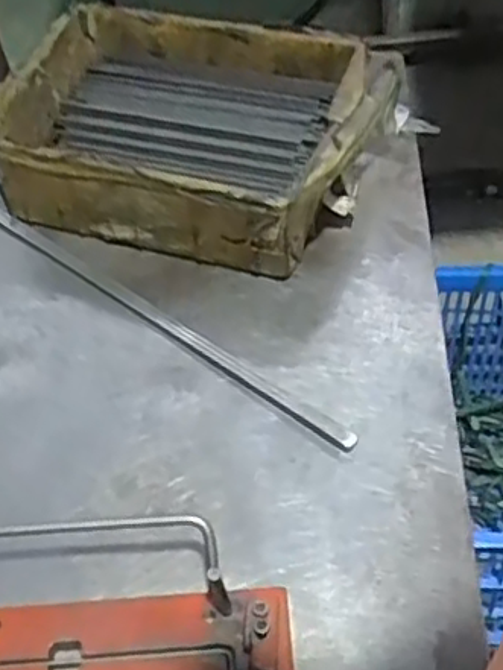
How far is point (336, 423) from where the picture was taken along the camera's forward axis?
1.724ft

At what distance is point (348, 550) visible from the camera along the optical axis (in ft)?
1.564

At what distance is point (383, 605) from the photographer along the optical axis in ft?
1.491

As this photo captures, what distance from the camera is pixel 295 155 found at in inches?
25.37

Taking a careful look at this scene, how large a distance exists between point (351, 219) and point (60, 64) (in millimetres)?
257

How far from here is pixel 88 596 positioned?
1.554 ft

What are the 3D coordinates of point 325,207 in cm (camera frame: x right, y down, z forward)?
(5.2, -8.9, 61.8)

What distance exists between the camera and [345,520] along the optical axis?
48.9cm

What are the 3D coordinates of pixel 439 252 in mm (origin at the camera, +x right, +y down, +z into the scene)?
(351, -151, 1637)

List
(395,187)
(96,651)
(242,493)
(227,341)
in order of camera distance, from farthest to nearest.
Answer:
(395,187), (227,341), (242,493), (96,651)

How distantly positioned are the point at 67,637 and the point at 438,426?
25.2 cm

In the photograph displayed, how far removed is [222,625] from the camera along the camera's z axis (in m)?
0.437

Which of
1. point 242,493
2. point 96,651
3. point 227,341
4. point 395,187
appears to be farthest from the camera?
point 395,187

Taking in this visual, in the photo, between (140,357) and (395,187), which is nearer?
(140,357)

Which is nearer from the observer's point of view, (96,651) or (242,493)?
(96,651)

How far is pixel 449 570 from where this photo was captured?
467mm

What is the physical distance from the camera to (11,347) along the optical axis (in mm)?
579

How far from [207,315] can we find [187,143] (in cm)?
16.5

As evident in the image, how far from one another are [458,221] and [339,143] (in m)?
1.103

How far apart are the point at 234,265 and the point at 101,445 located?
160mm

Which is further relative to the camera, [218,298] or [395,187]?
[395,187]

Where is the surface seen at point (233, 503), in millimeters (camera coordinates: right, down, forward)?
(-11, 99, 499)

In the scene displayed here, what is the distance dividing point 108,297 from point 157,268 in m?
0.040
